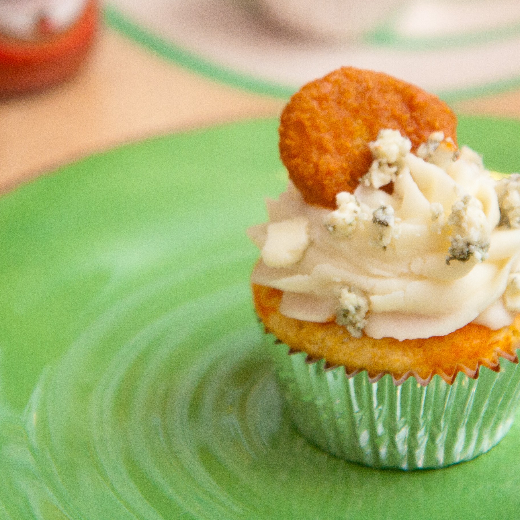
Prompt: The white frosting swirl seen at <410, 249> is how far from the camera? Reply in plain English.
Response: 36.4 centimetres from the camera.

